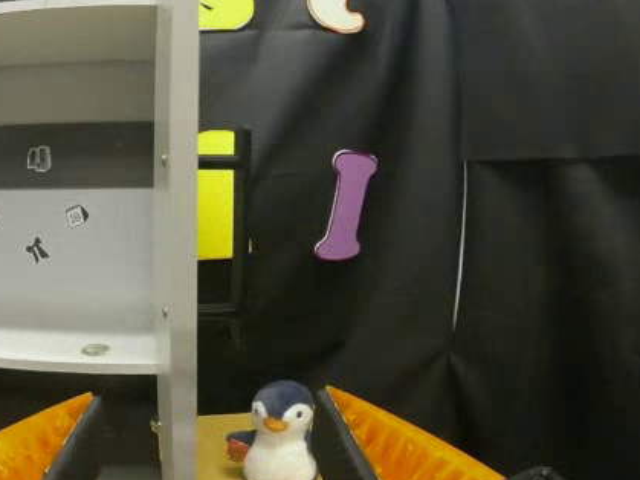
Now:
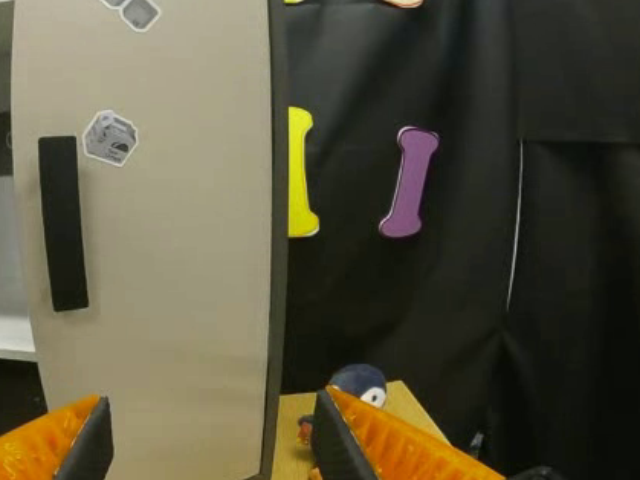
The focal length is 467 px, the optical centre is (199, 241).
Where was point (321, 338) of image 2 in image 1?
[254, 357]
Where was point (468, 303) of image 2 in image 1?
[410, 324]
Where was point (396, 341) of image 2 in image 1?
[339, 360]
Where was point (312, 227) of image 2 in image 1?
[246, 249]
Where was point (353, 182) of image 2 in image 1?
[287, 206]
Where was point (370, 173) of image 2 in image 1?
[305, 197]
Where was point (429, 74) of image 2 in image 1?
[369, 98]
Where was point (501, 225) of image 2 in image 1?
[443, 246]
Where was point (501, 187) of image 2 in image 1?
[443, 208]
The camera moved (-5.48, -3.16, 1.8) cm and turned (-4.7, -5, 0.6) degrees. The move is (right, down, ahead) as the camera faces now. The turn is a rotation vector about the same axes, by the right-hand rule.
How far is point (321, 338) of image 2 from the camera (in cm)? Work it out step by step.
Match in image 1: (254, 357)
Lens distortion: too large to triangulate
Depth ≈ 110.0 cm
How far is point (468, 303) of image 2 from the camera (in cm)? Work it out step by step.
Match in image 1: (410, 324)
Lens distortion: too large to triangulate
Depth ≈ 106.2 cm
